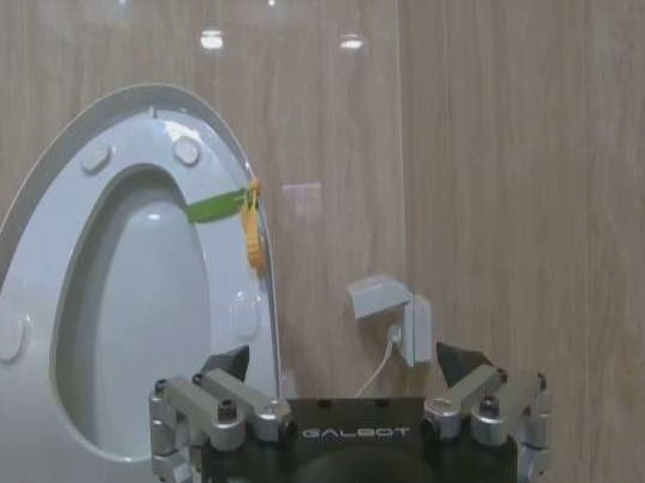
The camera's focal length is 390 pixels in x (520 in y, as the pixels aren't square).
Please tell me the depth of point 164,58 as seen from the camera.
85 centimetres

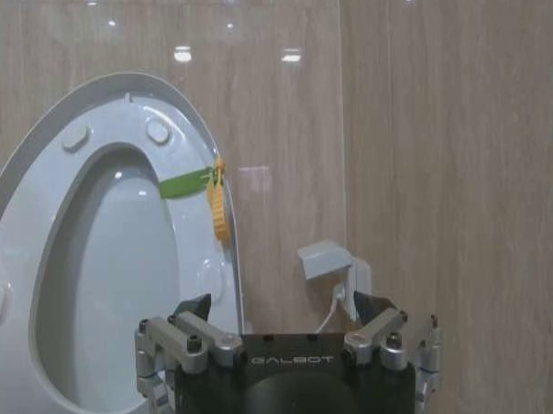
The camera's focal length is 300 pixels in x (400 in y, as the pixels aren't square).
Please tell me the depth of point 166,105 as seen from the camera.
52 centimetres

